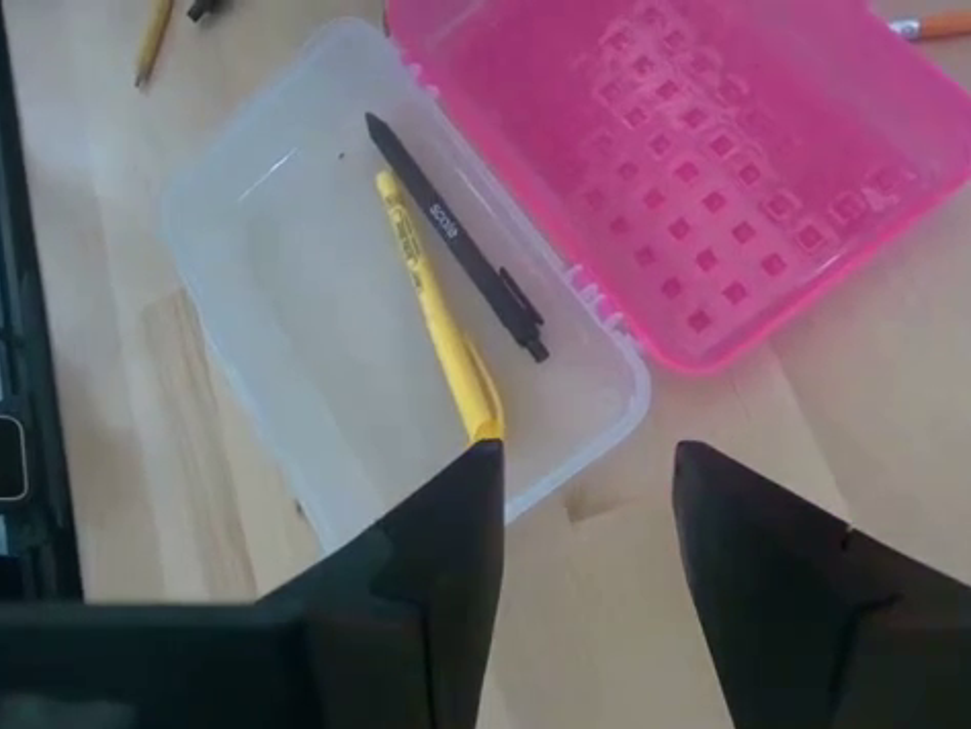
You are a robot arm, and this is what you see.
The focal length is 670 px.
right or left: gripper position relative to the black pen located at (461, 234) in the photo?
Answer: Right
Going sideways, which direction moves the gripper toward the yellow pen located at (441, 308): right or left?
Answer: Left
I need the gripper to get closer to the black pen located at (461, 234). In the image, should it go down or up?
Answer: Up
